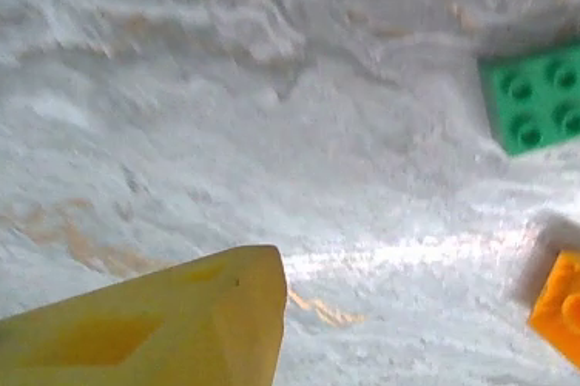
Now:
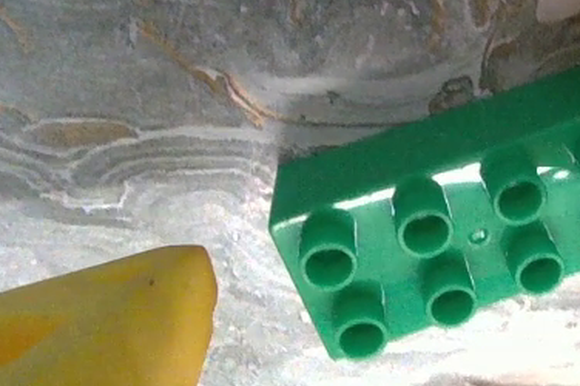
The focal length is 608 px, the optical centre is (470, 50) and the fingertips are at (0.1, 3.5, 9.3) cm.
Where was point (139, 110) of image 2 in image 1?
[418, 23]
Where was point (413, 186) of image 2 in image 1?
[557, 61]
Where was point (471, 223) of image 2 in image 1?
out of view
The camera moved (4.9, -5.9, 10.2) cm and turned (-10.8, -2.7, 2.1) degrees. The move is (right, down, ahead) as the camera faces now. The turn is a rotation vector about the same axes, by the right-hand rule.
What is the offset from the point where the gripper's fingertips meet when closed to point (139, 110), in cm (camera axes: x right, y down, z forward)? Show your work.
Match in image 1: (418, 23)
Lens distortion: small
Corrected for the turn = (418, 23) rotated by (10.8, 2.7, -2.1) degrees = (443, -92)
Disparity in x = 443 - 139 = 304 px
Pixels from centre = 443 - 470 = -27 px
Depth = (focal length * move right - pixels from centre * move ahead) / disparity = (608 * 4.9 - (-27) * 10.2) / 304 = (2979.2 - (-275.4)) / 304 = 3254.6 / 304 = 10.7 cm
Right of the camera = (x - centre x) * depth / focal length = (139 - 470) * 10.7 / 608 = -5.8 cm
Down from the camera = (y - centre y) * depth / focal length = (110 - 50) * 10.7 / 608 = 1.1 cm
Offset = (right, down, depth) - fingertips = (-5.8, 1.1, 10.7) - (0.1, 3.5, 9.3) = (-5.9, -2.4, 1.4) cm
Would the fingertips close on that exact spot? no
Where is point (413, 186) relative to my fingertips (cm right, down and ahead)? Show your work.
Match in image 1: (557, 61)
Lens distortion: small
Corrected for the turn = (557, 61) rotated by (10.8, 2.7, -2.1) degrees = (586, -59)
Disparity in y = -59 - 186 = -245 px
Pixels from centre = -59 - 50 = -109 px
Depth = (focal length * move down - pixels from centre * move ahead) / disparity = (608 * (-5.9) - (-109) * 10.2) / (-245) = (-3587.2 - (-1111.8)) / (-245) = -2475.4 / (-245) = 10.1 cm
Right of the camera = (x - centre x) * depth / focal length = (413 - 470) * 10.1 / 608 = -0.9 cm
Down from the camera = (y - centre y) * depth / focal length = (186 - 50) * 10.1 / 608 = 2.3 cm
Offset = (right, down, depth) - fingertips = (-0.9, 2.3, 10.1) - (0.1, 3.5, 9.3) = (-1.0, -1.2, 0.8) cm
Would the fingertips close on that exact spot? maybe
